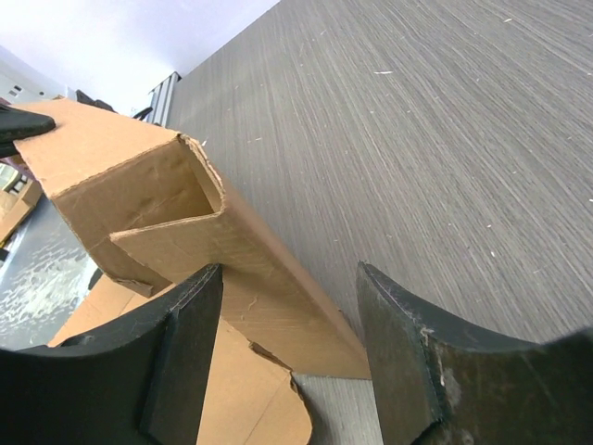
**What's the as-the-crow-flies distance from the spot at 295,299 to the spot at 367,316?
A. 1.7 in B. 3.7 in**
A

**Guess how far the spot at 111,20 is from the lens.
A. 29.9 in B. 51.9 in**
A

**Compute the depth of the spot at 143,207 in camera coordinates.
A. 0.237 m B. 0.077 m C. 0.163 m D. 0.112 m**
C

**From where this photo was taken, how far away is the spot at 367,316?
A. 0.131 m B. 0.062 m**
A

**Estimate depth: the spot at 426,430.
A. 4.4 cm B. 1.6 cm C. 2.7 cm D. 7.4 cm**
D

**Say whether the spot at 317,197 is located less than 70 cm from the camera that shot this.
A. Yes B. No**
A

